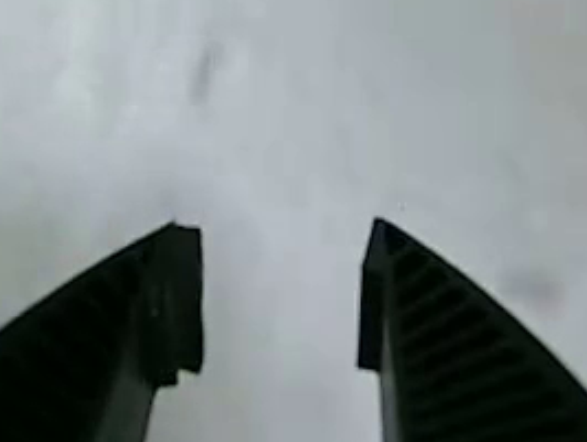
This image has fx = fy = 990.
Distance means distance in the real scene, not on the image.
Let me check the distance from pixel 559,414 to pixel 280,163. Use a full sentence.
The Euclidean distance from pixel 559,414 to pixel 280,163 measures 4 inches.
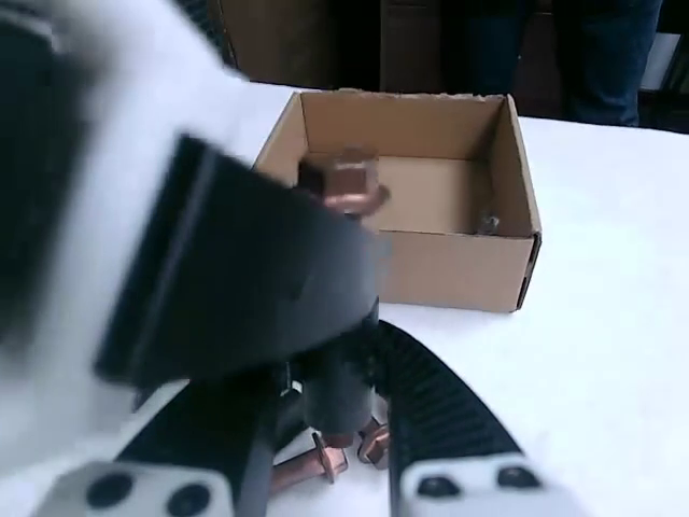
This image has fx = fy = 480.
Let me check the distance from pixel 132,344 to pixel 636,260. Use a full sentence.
The Euclidean distance from pixel 132,344 to pixel 636,260 measures 12 inches.
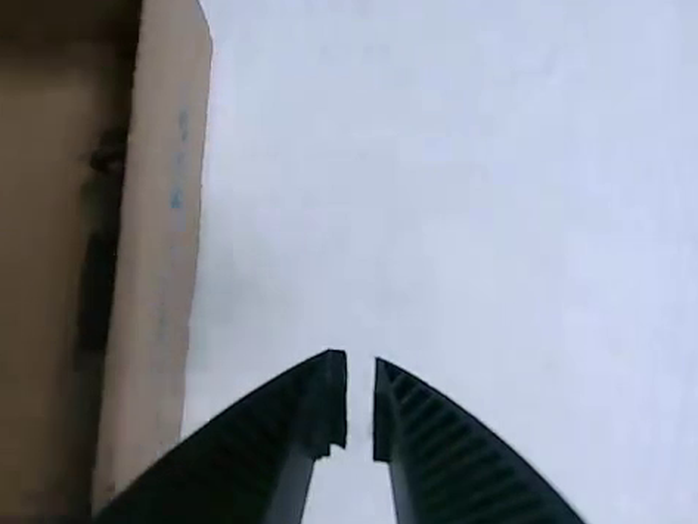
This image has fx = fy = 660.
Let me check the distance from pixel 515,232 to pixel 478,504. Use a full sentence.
The Euclidean distance from pixel 515,232 to pixel 478,504 measures 5 inches.
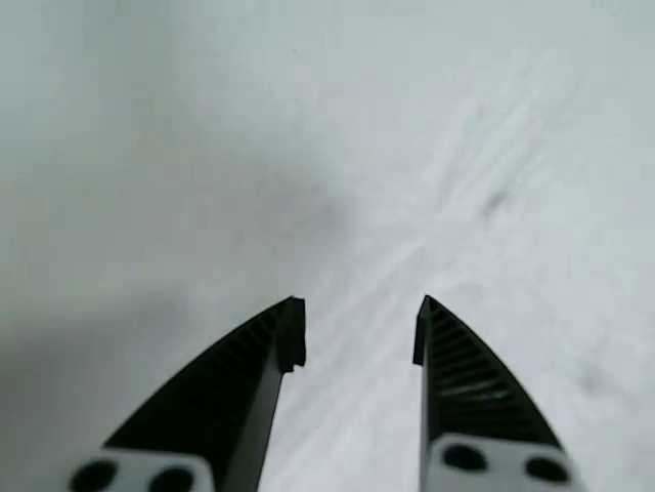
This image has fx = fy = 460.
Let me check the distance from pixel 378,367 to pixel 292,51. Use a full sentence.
The Euclidean distance from pixel 378,367 to pixel 292,51 measures 5 inches.
